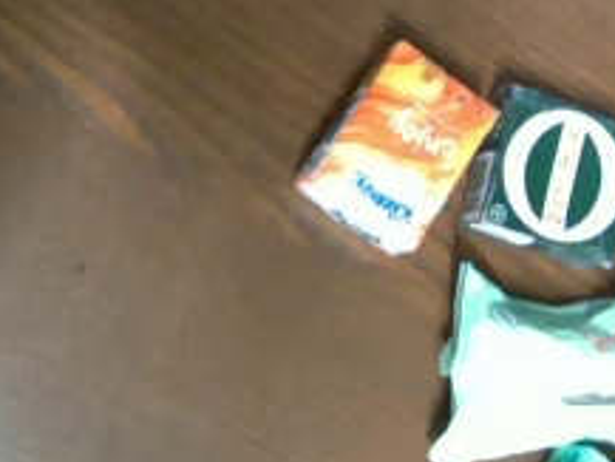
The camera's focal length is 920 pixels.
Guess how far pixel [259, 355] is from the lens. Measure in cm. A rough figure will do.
Estimated at 39 cm.
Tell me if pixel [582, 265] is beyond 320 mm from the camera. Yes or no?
yes
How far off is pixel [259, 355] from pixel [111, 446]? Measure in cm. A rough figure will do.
Roughly 7 cm.
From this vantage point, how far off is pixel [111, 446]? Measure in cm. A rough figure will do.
Estimated at 37 cm.
